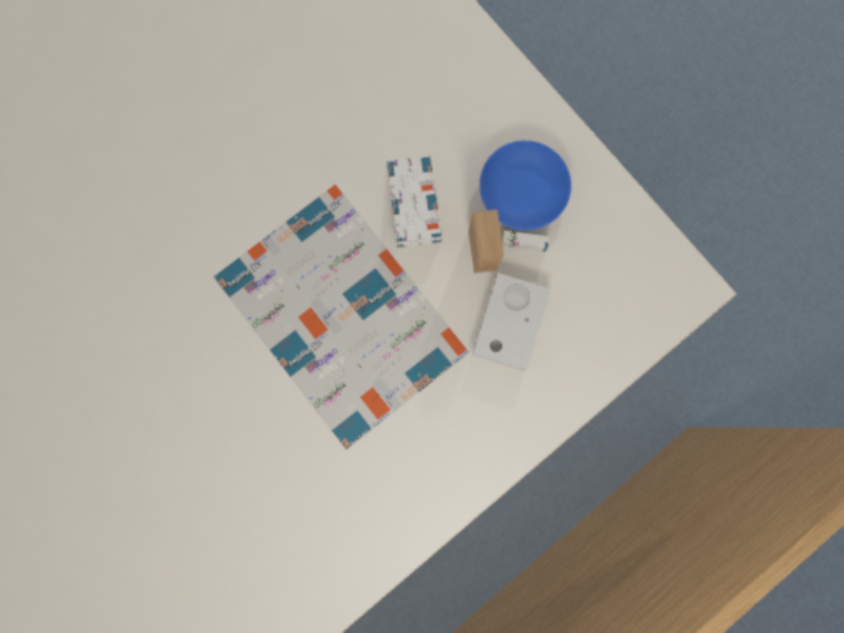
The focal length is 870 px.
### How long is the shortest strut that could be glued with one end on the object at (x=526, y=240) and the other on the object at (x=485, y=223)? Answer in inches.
0.4 inches

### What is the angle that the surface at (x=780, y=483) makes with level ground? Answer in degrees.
90 deg

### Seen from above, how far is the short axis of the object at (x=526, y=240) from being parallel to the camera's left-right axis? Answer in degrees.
82 deg

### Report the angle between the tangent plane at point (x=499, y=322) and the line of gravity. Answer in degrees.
90 deg

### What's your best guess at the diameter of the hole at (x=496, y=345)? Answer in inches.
0.7 inches

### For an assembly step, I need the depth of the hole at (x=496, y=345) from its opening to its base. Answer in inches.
0.8 inches

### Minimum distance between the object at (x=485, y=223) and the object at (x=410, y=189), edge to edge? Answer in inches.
1.5 inches

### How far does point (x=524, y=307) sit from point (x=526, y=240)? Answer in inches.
3.6 inches

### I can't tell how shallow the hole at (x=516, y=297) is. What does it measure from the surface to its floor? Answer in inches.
0.3 inches

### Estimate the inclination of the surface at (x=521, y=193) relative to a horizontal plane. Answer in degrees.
0 deg

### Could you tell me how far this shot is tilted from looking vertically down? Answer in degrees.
7 deg

